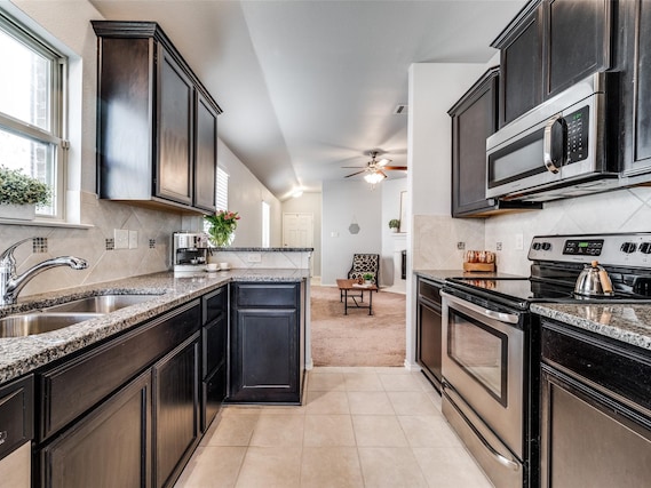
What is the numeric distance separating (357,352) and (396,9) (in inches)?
117

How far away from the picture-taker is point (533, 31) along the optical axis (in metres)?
1.73

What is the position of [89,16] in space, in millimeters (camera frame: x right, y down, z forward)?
(-1361, -1312, 1837)

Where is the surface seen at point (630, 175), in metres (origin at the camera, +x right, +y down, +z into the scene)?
(1.17, -0.26, 1.25)

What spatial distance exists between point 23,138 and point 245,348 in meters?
1.63

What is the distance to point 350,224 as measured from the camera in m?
8.18

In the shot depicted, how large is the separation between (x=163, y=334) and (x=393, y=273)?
6.87 metres

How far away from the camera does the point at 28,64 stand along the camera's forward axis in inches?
61.0

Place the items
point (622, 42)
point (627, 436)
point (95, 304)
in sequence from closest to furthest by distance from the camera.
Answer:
point (627, 436), point (622, 42), point (95, 304)

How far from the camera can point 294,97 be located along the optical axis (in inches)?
140

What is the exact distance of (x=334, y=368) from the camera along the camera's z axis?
2928 mm

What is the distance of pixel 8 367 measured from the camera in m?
0.64

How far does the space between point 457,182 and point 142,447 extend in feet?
8.92

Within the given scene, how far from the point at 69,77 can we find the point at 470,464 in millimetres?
2969

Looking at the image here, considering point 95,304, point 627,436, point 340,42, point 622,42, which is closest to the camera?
point 627,436

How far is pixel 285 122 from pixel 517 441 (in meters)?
4.04

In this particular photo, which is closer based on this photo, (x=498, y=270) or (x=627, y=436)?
(x=627, y=436)

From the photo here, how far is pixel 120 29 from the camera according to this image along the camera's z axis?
1.81 meters

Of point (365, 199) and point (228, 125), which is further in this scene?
point (365, 199)

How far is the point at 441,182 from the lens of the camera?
9.52 ft

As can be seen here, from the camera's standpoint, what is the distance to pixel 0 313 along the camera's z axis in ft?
3.71

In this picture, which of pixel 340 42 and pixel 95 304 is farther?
pixel 340 42

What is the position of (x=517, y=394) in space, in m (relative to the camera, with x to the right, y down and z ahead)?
(0.79, 0.62, 1.33)
